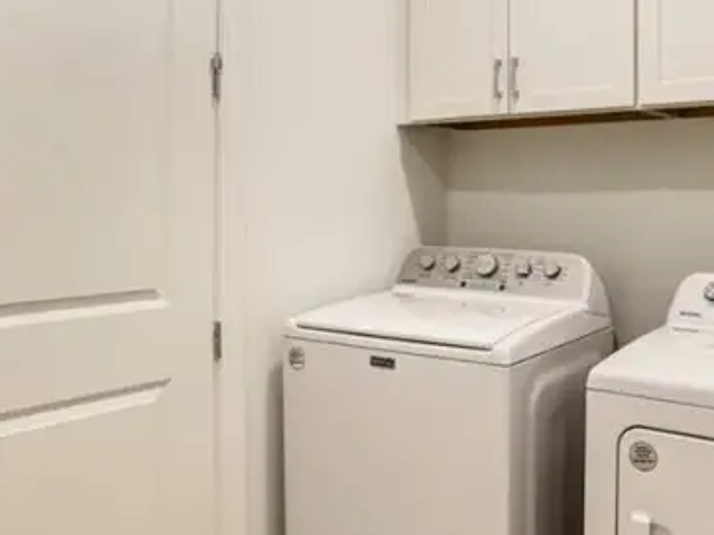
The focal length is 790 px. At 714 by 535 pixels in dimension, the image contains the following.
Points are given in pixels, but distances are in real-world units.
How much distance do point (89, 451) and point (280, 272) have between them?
2.11 feet

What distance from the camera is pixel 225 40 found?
74.4 inches

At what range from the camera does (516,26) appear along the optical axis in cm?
217

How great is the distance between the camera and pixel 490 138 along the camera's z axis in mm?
2612

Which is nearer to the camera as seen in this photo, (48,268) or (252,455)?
(48,268)

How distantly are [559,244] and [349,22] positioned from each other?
950 mm

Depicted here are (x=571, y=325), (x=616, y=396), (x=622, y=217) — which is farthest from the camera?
(x=622, y=217)

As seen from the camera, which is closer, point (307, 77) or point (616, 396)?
point (616, 396)

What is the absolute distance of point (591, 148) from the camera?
2391 millimetres

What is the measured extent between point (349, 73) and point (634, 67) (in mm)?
795

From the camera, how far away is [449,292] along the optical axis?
2303 mm

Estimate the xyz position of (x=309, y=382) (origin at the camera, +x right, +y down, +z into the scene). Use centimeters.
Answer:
(-11, 28, 201)

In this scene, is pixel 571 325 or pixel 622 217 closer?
pixel 571 325

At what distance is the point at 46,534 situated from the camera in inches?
66.1

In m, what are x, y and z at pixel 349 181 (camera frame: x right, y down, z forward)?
(-0.02, -0.25, 2.29)

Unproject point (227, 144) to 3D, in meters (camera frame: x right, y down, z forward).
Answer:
(-0.31, -0.30, 1.91)

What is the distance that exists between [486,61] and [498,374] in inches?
39.0

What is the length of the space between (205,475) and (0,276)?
707mm

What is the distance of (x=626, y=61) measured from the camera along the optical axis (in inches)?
78.3

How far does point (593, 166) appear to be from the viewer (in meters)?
2.39

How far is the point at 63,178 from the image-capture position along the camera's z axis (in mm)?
1632

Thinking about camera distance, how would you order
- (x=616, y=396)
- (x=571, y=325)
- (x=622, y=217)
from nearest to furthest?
(x=616, y=396)
(x=571, y=325)
(x=622, y=217)

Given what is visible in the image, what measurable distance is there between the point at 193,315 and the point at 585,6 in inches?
51.0
